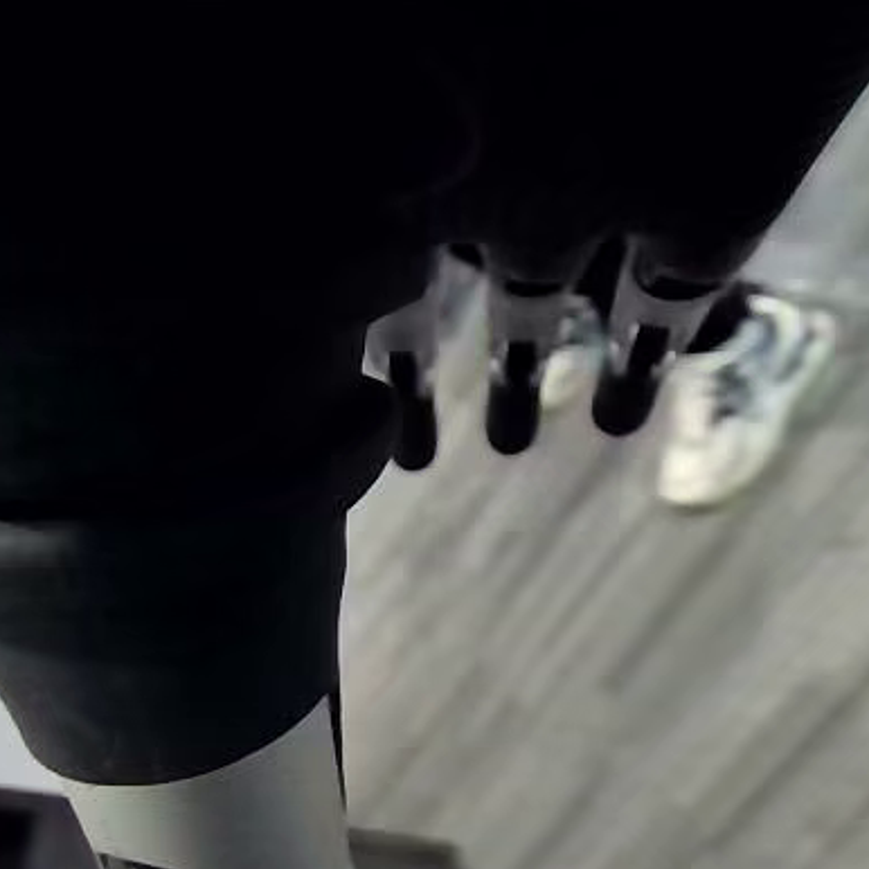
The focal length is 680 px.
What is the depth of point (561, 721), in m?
0.809
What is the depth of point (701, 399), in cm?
69.3
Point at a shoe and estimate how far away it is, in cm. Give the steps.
Location: (737, 395)
Endpoints: (675, 505), (784, 302)
Apparent span = sqrt((784 - 675)^2 + (505 - 302)^2) = 230 px
Real span: about 22.6 cm
Distance from the camera = focal length * real span / apparent span = 680 * 22.6 / 230 = 66.8 cm
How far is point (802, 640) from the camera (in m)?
0.619
